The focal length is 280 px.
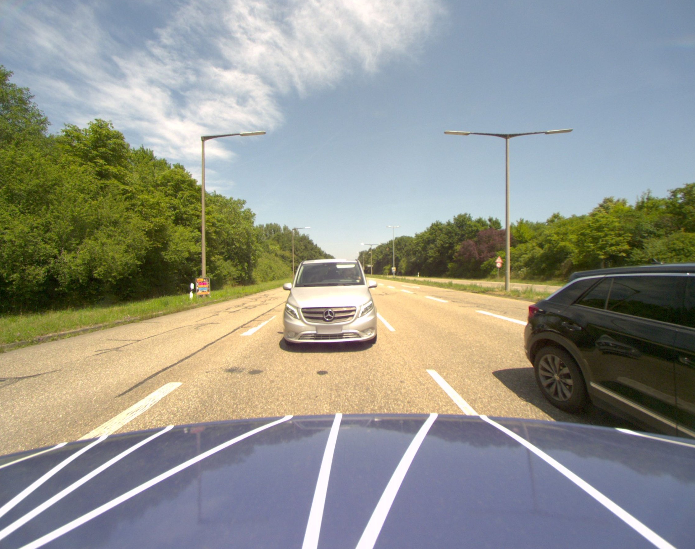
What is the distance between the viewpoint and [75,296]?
13.0 metres

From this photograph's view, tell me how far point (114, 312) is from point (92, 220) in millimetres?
3785

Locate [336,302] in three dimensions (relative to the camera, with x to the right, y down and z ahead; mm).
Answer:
(-226, 544, 5401)

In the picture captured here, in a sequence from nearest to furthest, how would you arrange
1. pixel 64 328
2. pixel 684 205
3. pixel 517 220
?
pixel 64 328 < pixel 684 205 < pixel 517 220

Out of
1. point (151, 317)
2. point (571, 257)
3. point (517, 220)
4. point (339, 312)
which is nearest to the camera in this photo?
point (339, 312)

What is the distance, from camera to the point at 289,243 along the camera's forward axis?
79.3 m

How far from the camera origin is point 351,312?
499 centimetres

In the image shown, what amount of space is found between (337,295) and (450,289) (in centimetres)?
1778

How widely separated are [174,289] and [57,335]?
47.7 ft

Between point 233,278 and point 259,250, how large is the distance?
6.91 m

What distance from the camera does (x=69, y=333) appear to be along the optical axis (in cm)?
725

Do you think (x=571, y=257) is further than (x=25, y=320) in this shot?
Yes

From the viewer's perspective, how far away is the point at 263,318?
10127 mm

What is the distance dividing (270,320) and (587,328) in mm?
8706

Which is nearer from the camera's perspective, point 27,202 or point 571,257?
point 27,202

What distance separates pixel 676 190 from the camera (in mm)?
23807

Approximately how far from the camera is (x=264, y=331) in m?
7.89

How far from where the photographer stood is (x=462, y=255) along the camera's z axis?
2051 inches

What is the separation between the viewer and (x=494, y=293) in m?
16.0

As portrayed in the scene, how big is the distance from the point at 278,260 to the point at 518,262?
45.2 metres

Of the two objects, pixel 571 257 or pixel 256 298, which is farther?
pixel 571 257

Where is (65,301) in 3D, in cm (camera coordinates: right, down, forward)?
(-1323, 128, 1277)

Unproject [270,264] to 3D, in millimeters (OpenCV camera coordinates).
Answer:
(-14121, -1832, 51147)
